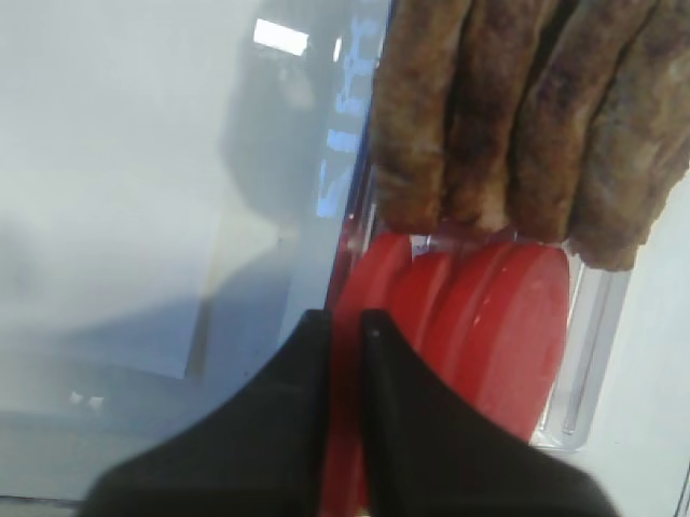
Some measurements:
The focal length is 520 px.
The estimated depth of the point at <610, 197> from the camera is 142 millimetres.
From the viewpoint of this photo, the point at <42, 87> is 159 millimetres away.
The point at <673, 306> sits 224 millimetres from the camera.
